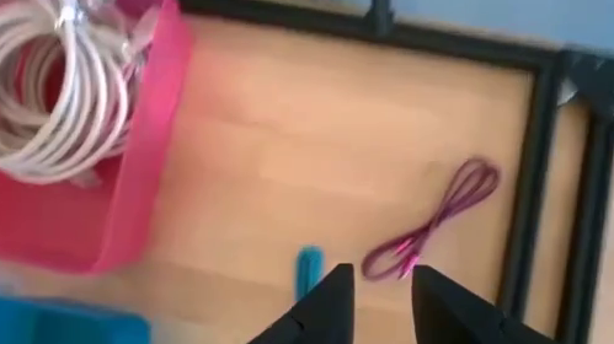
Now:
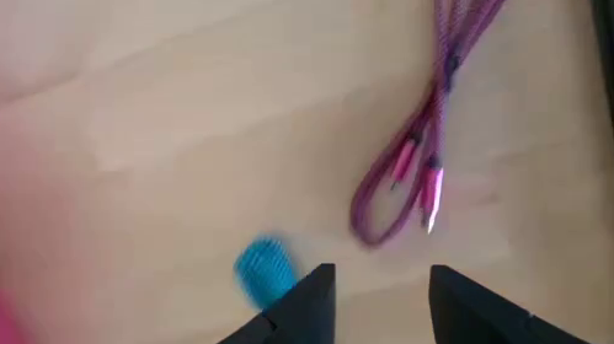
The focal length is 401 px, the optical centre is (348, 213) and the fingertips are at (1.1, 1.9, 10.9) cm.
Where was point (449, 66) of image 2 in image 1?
[441, 217]
